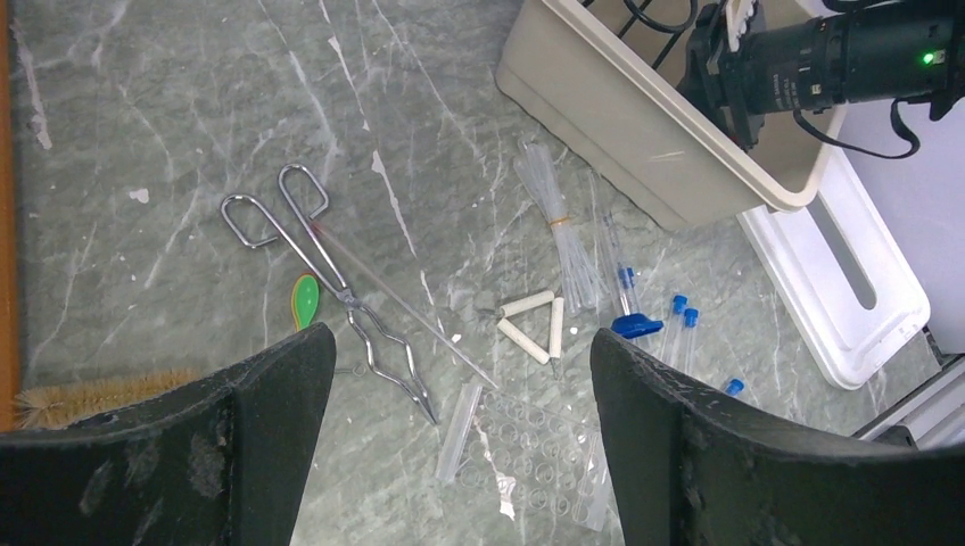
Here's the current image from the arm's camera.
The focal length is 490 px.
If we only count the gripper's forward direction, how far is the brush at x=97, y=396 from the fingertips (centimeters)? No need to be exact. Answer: 5 cm.
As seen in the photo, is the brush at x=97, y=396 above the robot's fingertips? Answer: No.
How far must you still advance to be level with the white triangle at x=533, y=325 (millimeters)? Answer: 162 mm.
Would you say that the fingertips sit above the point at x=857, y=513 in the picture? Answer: Yes.
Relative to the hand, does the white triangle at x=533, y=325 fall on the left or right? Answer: Right.
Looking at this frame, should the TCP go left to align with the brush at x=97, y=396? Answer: Yes.
